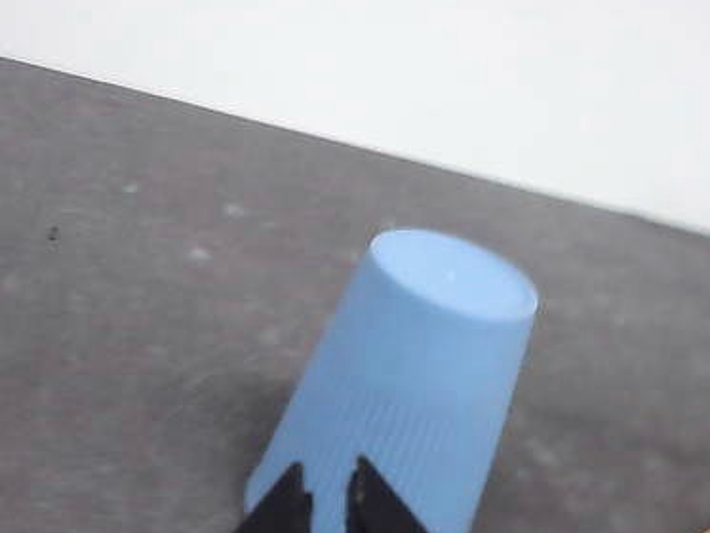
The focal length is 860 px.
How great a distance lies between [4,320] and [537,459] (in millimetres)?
249

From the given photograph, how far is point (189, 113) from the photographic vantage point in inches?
27.66

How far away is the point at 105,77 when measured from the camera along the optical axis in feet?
2.306

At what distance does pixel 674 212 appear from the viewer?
0.805 metres

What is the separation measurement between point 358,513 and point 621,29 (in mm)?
687

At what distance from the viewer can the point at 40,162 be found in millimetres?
533

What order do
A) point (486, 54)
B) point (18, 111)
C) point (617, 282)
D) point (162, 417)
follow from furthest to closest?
point (486, 54) > point (617, 282) > point (18, 111) > point (162, 417)

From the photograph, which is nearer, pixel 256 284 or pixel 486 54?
pixel 256 284

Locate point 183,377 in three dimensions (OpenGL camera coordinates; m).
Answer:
(-0.075, -0.049, -0.378)

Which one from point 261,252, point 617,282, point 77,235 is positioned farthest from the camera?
point 617,282

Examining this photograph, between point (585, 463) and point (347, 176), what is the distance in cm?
33.2

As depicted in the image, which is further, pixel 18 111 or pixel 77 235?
pixel 18 111

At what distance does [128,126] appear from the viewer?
63.5 centimetres

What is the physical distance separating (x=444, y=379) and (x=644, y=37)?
553mm

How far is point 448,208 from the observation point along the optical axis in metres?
0.675

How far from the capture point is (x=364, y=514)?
107 mm

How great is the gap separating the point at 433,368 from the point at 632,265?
1.515ft

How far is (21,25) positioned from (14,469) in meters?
0.480

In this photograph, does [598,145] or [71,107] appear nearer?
[71,107]

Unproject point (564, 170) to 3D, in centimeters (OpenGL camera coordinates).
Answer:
(18.6, 8.5, -77.7)

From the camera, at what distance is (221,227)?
52.8 cm

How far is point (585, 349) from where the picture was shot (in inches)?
20.62

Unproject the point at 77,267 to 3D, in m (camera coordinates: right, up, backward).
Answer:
(-0.141, 0.000, -0.435)
